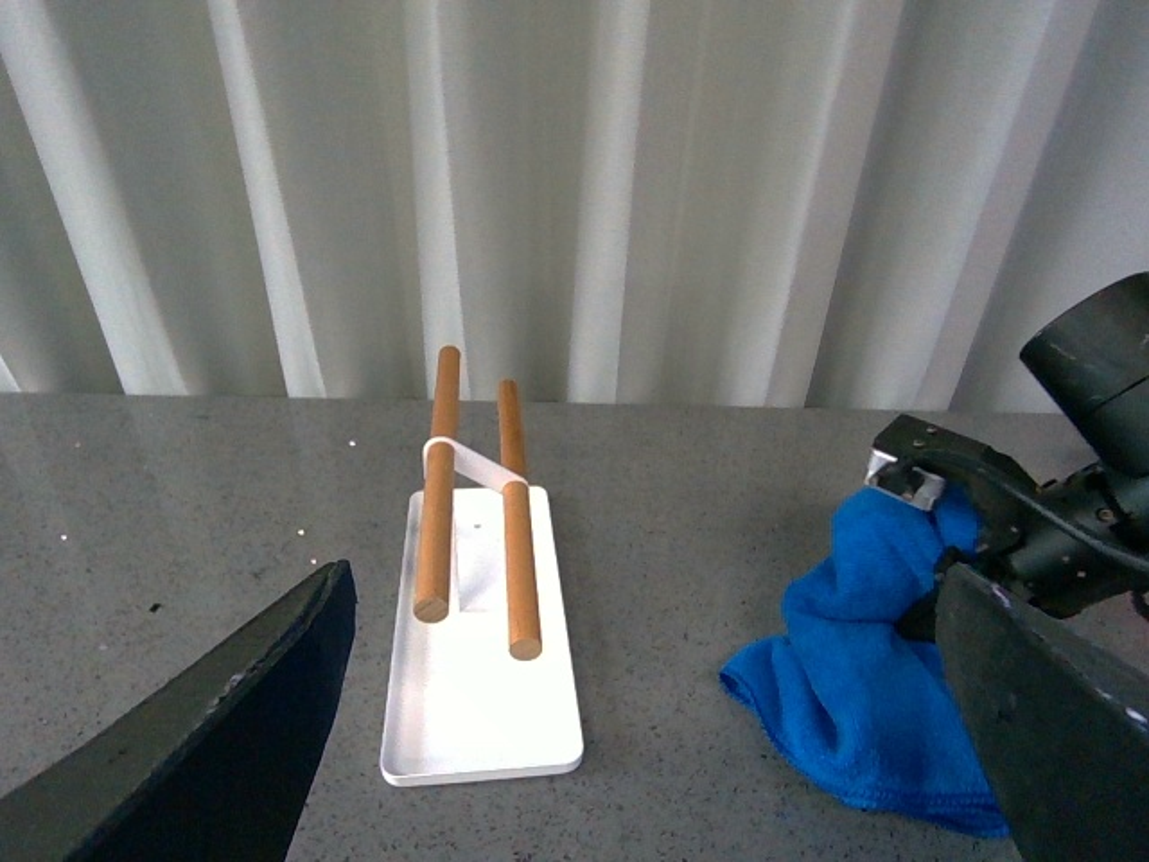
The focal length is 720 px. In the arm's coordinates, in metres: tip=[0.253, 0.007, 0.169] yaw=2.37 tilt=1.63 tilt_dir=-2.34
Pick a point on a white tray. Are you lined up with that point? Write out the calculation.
White tray: pixel (476, 713)
Going straight down, the gripper lands: below the image
Offset right in the image ≈ -0.056 m
Offset up in the image ≈ 0.216 m
Image right, in the arm's axes = (cos(yaw), sin(yaw)) = (cos(2.37), sin(2.37)) = (-0.717, 0.697)
Image up, in the arm's axes = (-sin(yaw), cos(yaw)) = (-0.697, -0.717)
Move = offset right * image right + offset up * image up = -0.056 * (-0.717, 0.697) + 0.216 * (-0.697, -0.717) = (-0.110, -0.194) m
Goal = tip + move = (0.253, 0.007) + (-0.110, -0.194) = (0.143, -0.187) m
Length of the move = sqrt((-0.110)^2 + (-0.194)^2) = 0.223 m
Lined up (within 0.02 m)? 0.223 >= 0.02, so no
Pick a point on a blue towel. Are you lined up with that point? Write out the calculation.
Blue towel: pixel (851, 699)
Going straight down, the gripper lands: below the image
Offset right in the image ≈ 0.130 m
Offset up in the image ≈ 0.170 m
Image right, in the arm's axes = (cos(yaw), sin(yaw)) = (cos(2.37), sin(2.37)) = (-0.717, 0.697)
Image up, in the arm's axes = (-sin(yaw), cos(yaw)) = (-0.697, -0.717)
Move = offset right * image right + offset up * image up = 0.130 * (-0.717, 0.697) + 0.170 * (-0.697, -0.717) = (-0.212, -0.031) m
Goal = tip + move = (0.253, 0.007) + (-0.212, -0.031) = (0.041, -0.024) m
Length of the move = sqrt((-0.212)^2 + (-0.031)^2) = 0.214 m
Lined up (within 0.02 m)? 0.214 >= 0.02, so no
